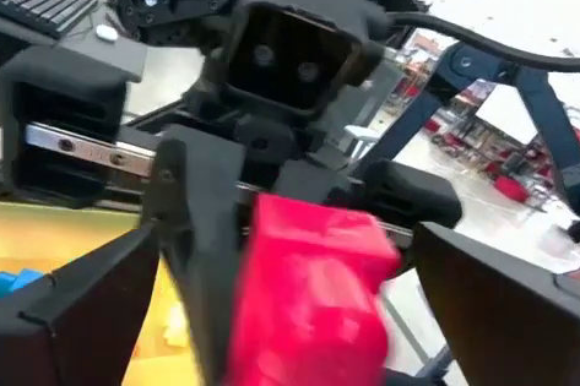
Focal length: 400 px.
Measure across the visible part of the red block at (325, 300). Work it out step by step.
Real span ≈ 3.3 cm
Opposite edges: (238, 288), (381, 309)
Span in the image = √((381 - 238)² + (309 - 288)²) = 145 px
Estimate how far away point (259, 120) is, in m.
0.166
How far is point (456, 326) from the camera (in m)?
0.088
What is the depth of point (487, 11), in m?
4.081
